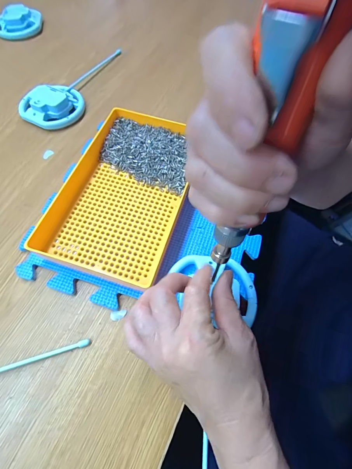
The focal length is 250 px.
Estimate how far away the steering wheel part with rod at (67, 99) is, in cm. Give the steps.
Endpoints: (21, 99), (120, 54)
Actual span ≈ 19.8 cm
Span in pixels = √((120 - 21)² + (99 - 54)²) = 109 px
Distance = focal length · actual span / span in pixels = 250 · 19.8 / 109 = 45.4 cm
